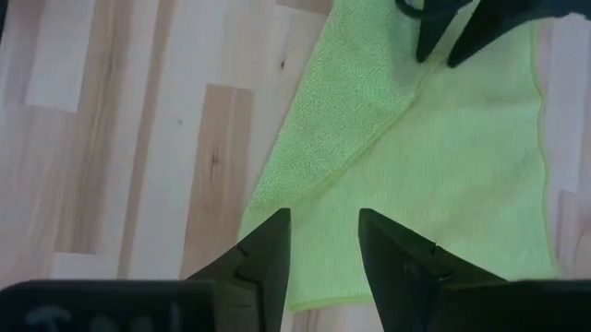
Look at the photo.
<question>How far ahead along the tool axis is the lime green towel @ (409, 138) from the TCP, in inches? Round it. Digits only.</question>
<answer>6</answer>
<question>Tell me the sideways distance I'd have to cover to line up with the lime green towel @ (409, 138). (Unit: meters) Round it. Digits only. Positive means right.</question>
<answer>0.09</answer>
